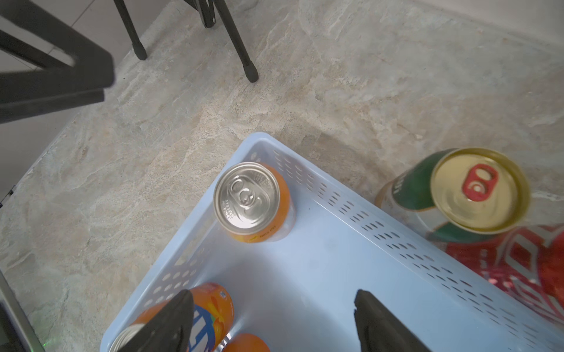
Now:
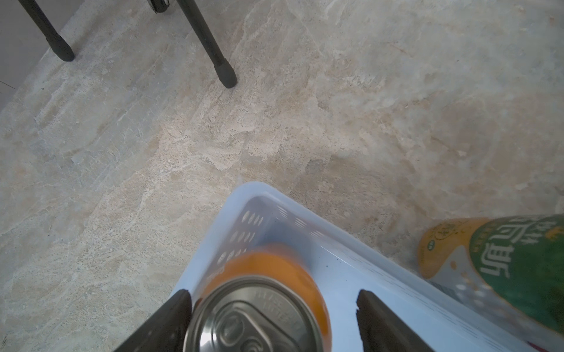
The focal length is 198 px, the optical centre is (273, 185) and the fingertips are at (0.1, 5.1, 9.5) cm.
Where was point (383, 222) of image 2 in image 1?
[353, 182]
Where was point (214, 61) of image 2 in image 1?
[243, 62]
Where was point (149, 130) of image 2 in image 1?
[194, 109]
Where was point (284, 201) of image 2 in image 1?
[278, 145]
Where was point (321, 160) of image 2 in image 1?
[313, 136]
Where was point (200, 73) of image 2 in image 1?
[233, 71]
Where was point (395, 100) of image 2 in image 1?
[373, 96]
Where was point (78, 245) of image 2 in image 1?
[140, 184]
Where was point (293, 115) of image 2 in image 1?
[296, 103]
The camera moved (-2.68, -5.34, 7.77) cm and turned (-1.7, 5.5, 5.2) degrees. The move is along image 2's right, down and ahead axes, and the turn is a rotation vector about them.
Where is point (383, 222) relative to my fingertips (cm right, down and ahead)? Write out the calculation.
Same point in image 1: (353, 182)
Lens distortion: small
Without the rotation = (353, 182) rotated by (1.7, -5.5, -5.2) degrees = (331, 170)
Disparity in x = 331 − 383 = -52 px
Pixels from centre = 331 − 273 = 58 px
Depth = (focal length × move right − pixels from centre × move ahead) ÷ disparity = (198 × (-2.68) − 58 × 7.77) ÷ (-52) = (-530.64 − 450.66) ÷ (-52) = -981.3 ÷ (-52) = 18.9 cm
Right of the camera ≈ 10.5 cm
Down from the camera ≈ 3.2 cm
From the fingertips = (right, down, depth) − fingertips = (10.5, 3.2, 18.9) − (0.1, 5.1, 9.5) = (10.4, -1.9, 9.4) cm
Between the fingers? no
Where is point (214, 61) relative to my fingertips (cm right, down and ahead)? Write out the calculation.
Same point in image 1: (243, 62)
Lens distortion: small
Without the rotation = (243, 62) rotated by (1.7, -5.5, -5.2) degrees = (211, 55)
Disparity in y = 55 − 61 = -6 px, too small to triangulate
Estimated depth ≈ 21.2 cm
Right of the camera ≈ -6.3 cm
Down from the camera ≈ -12.5 cm
From the fingertips = (right, down, depth) − fingertips = (-6.3, -12.5, 21.2) − (0.1, 5.1, 9.5) = (-6.4, -17.6, 11.7) cm
Between the fingers? no
